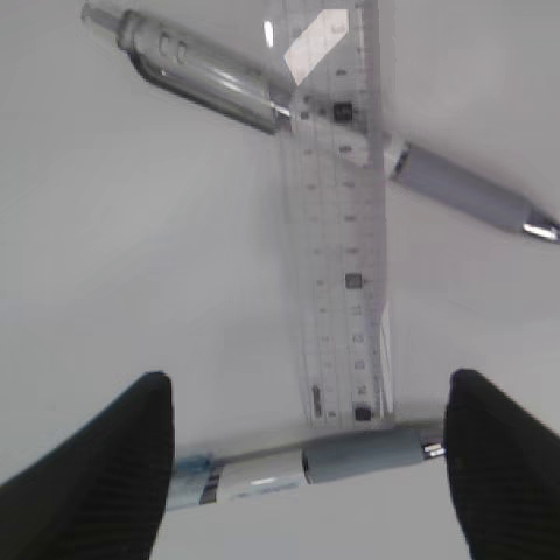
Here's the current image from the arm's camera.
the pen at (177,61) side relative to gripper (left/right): Left.
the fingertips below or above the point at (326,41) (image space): Below.
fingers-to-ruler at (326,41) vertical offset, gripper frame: 0.073 metres up.
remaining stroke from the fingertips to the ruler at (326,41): 0.059 metres.
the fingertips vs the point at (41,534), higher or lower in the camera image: Higher.
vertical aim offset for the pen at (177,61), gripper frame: 0.068 metres up.
